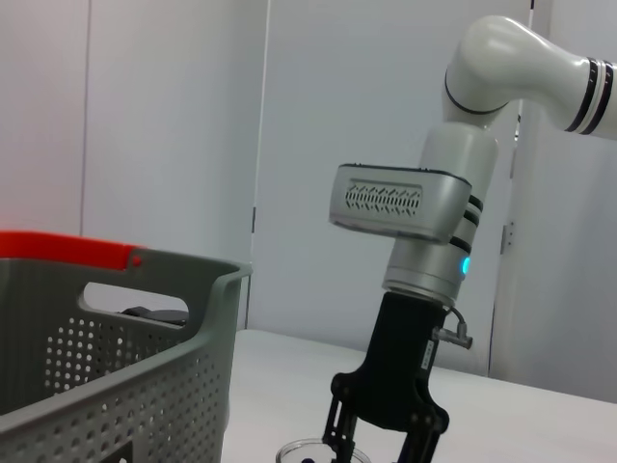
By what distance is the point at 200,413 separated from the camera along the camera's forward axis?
394 mm

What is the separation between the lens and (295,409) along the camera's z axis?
26.48 inches

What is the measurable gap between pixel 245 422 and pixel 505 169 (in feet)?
1.672

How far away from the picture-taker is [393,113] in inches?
34.34

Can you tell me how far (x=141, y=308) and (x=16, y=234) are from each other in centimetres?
13.3

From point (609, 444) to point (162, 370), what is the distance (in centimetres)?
54.6

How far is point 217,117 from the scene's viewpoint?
82.2 centimetres

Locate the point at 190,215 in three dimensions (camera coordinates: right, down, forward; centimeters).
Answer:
(-15.2, -2.7, 79.6)

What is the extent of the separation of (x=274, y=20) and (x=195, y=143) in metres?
0.272

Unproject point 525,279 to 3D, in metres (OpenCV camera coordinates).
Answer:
(0.327, 0.064, 0.866)

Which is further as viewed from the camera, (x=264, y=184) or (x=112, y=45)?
(x=264, y=184)

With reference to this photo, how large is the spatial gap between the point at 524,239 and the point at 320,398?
1.272ft

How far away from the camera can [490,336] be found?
879 mm

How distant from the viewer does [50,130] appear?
1.836ft

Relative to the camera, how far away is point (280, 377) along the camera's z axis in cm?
77.3

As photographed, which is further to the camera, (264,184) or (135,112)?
(264,184)

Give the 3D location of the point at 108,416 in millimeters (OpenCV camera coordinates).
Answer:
(-99, 92, 301)

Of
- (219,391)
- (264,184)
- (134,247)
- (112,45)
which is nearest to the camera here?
(219,391)

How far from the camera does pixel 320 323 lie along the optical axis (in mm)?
946

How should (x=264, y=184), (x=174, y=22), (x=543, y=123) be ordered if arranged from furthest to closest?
(x=264, y=184), (x=543, y=123), (x=174, y=22)

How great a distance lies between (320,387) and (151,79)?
0.428 m

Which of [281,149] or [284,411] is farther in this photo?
[281,149]

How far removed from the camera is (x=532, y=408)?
0.743 meters
